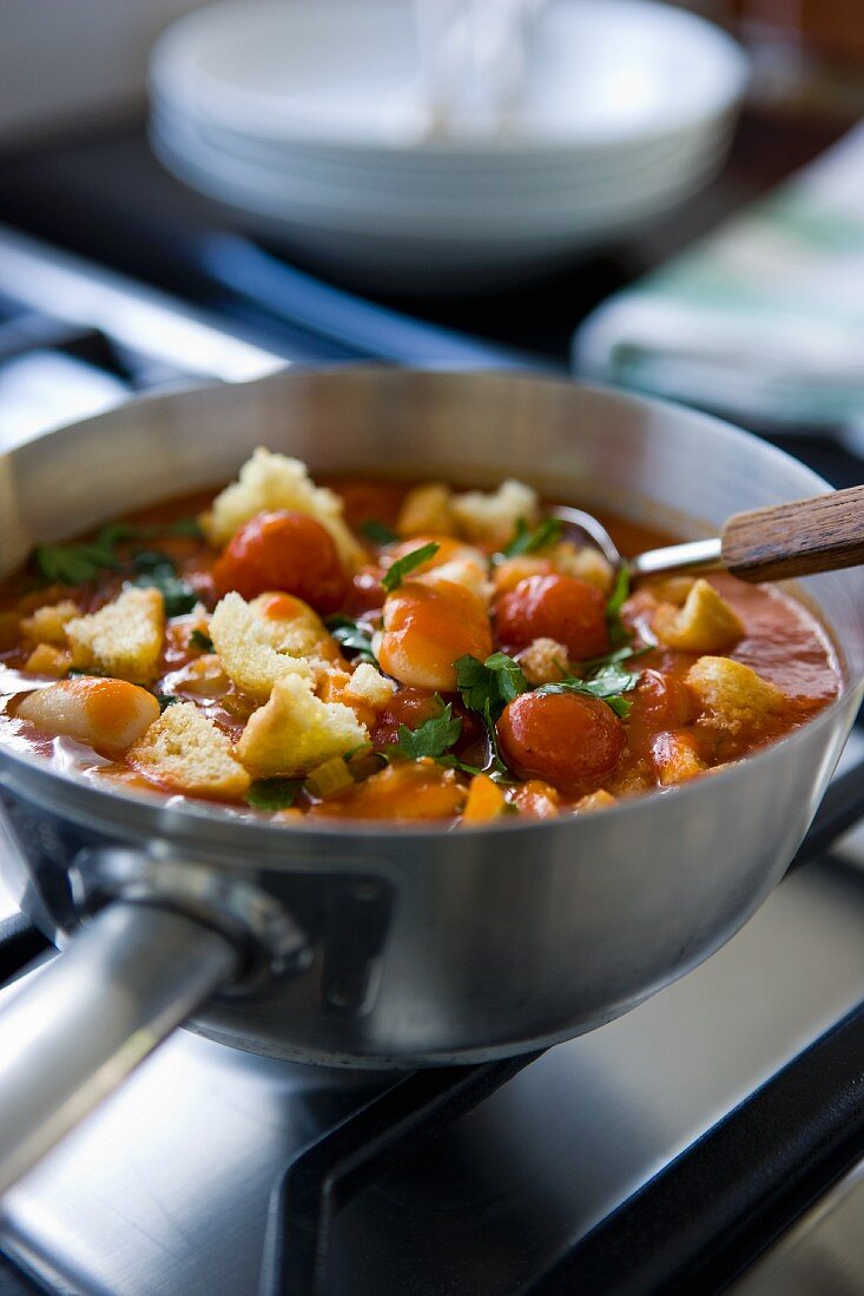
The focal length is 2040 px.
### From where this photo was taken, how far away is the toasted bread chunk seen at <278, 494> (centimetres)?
around 47.6 centimetres

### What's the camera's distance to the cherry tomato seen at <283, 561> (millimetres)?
around 457 millimetres

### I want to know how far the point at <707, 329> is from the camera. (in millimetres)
around 626 millimetres

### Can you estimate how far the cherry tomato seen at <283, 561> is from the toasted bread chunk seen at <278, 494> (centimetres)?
around 2.5 centimetres

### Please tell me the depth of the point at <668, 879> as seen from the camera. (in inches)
around 13.8 inches

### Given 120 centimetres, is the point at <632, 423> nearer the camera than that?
yes

